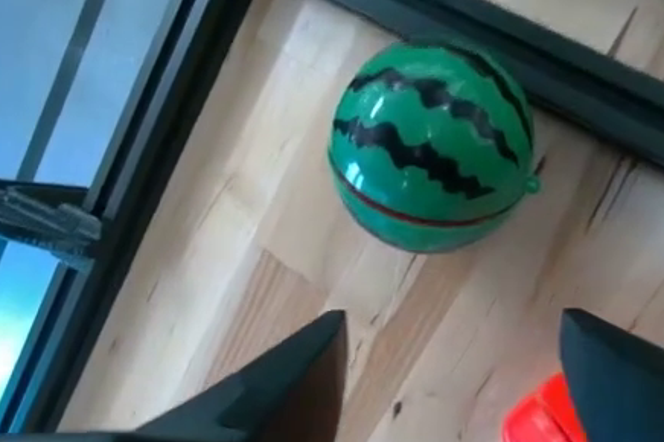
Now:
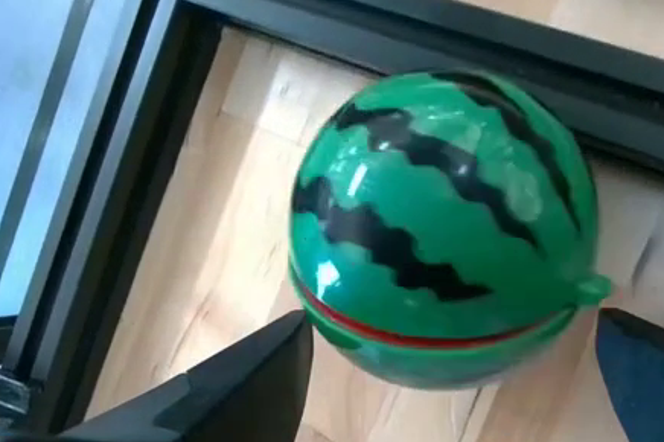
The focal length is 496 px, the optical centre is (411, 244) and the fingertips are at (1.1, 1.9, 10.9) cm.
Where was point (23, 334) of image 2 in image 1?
[97, 190]
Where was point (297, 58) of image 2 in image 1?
[317, 2]
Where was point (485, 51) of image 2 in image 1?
[455, 17]
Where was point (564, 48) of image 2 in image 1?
[505, 21]
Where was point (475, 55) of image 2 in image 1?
[449, 20]
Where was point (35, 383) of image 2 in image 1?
[106, 220]
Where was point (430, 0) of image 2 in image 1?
out of view
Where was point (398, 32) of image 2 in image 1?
out of view
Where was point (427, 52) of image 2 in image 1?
[416, 14]
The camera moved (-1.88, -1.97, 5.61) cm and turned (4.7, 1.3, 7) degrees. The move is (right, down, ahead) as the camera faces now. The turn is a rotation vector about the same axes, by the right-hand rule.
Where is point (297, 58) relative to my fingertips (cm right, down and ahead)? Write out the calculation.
In image 1: (317, 2)
Lens distortion: small
Without the rotation = (317, 2) rotated by (-4.7, -1.3, -7) degrees = (283, 63)
Shift in x = 283 − 297 = -14 px
Pixels from centre = 283 − 411 = -128 px
Depth = (focal length × move right − pixels from centre × move ahead) / shift = (496 × (-1.88) − (-128) × 5.61) / (-14) = (-932.48 − (-718.08)) / (-14) = -214.4 / (-14) = 15.3 cm
Right of the camera = (x − centre x) × depth / focal length = (297 − 411) × 15.3 / 496 = -3.5 cm
Down from the camera = (y − centre y) × depth / focal length = (58 − 244) × 15.3 / 496 = -5.7 cm
From the fingertips = (right, down, depth) − fingertips = (-3.5, -5.7, 15.3) − (1.1, 1.9, 10.9) = (-4.6, -7.6, 4.4) cm
Between the fingers? no
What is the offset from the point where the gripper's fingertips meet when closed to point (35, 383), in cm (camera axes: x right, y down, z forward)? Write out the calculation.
In image 1: (106, 220)
Lens distortion: small
Without the rotation = (106, 220) rotated by (-4.7, -1.3, -7) degrees = (91, 299)
Shift in y = 299 − 383 = -84 px
Pixels from centre = 299 − 244 = 55 px
Depth = (focal length × move down − pixels from centre × move ahead) / shift = (496 × (-1.97) − 55 × 5.61) / (-84) = (-977.12 − 308.55) / (-84) = -1285.67 / (-84) = 15.3 cm
Right of the camera ≈ -11.8 cm
Down from the camera ≈ 4.4 cm
From the fingertips = (right, down, depth) − fingertips = (-11.8, 4.4, 15.3) − (1.1, 1.9, 10.9) = (-12.9, 2.5, 4.4) cm
Between the fingers? no
